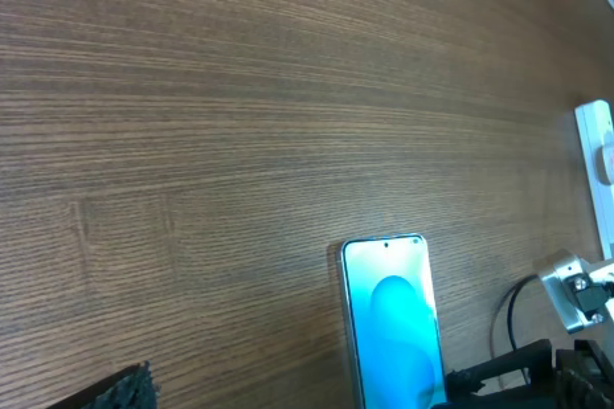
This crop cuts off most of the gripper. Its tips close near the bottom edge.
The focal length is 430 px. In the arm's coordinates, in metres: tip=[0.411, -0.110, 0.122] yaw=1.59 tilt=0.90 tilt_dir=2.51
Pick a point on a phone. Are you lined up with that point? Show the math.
Phone: at (391, 306)
Where the gripper would land if it went straight down: (183, 358)
Gap right in the picture: about 0.124 m
Gap up in the picture: about 0.030 m
Picture right, in the arm's axes = (cos(yaw), sin(yaw)) = (cos(1.59), sin(1.59)) = (-0.019, 1.000)
Picture up, in the arm's axes = (-sin(yaw), cos(yaw)) = (-1.000, -0.019)
Move = gap right * picture right + gap up * picture up = 0.124 * (-0.019, 1.000) + 0.030 * (-1.000, -0.019) = (-0.032, 0.123) m
New position = tip + move = (0.411, -0.110) + (-0.032, 0.123) = (0.379, 0.013) m
Length of the move = sqrt((-0.032)^2 + 0.123^2) = 0.127 m
Lined up (within 0.02 m)? 0.127 >= 0.02, so no
